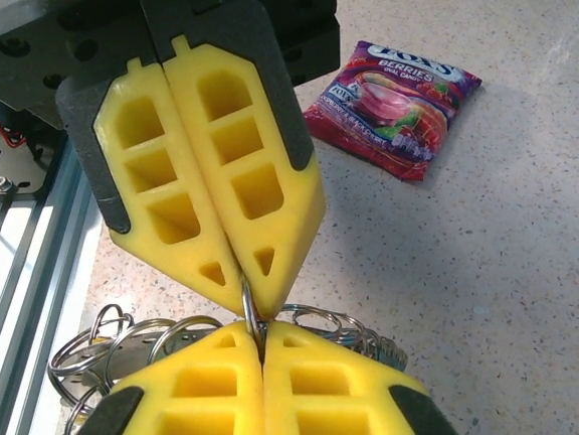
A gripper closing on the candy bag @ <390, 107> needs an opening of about 0.11 m.
